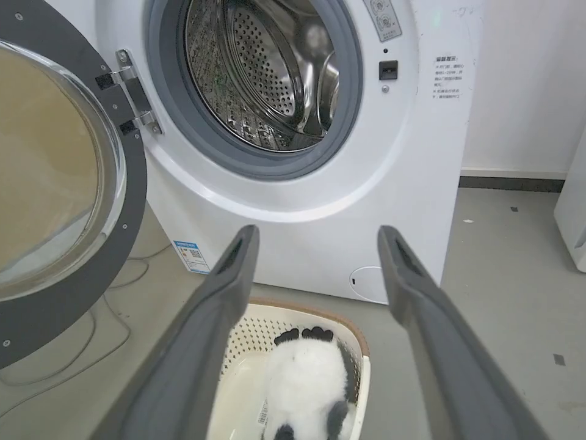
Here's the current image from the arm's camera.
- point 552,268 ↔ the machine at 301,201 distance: 0.60 meters
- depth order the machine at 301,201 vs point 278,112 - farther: point 278,112
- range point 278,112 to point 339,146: 0.42 meters
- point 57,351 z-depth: 0.73 meters
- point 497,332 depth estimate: 0.56 meters
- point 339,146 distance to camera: 0.45 meters
